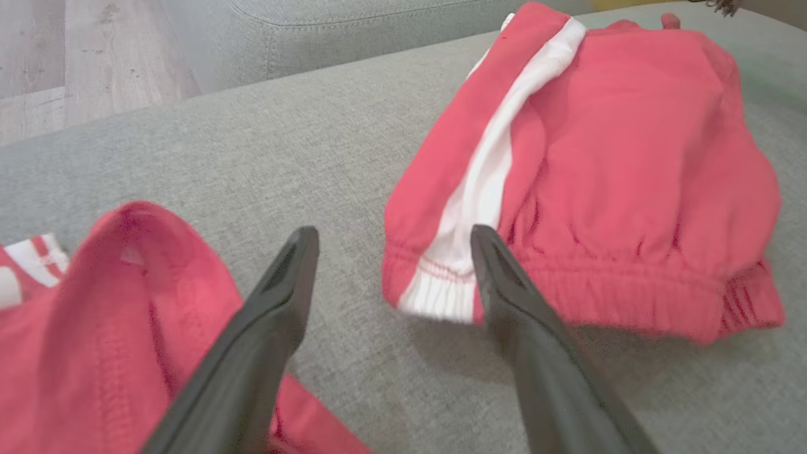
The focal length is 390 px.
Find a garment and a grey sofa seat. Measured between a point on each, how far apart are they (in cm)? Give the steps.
Garment: pixel (589, 152), depth ≈ 14.0 cm
Grey sofa seat: pixel (775, 403), depth ≈ 12.4 cm
Difference across the image ≈ 10.3 cm
Depth difference = 14.0 - 12.4 = 1.6 cm
Distance = sqrt(difference across the image^2 + depth difference^2) = sqrt(10.3^2 + 1.6^2) = 10.4 cm
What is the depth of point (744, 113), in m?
0.261
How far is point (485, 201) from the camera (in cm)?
12.6
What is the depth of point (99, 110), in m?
0.782
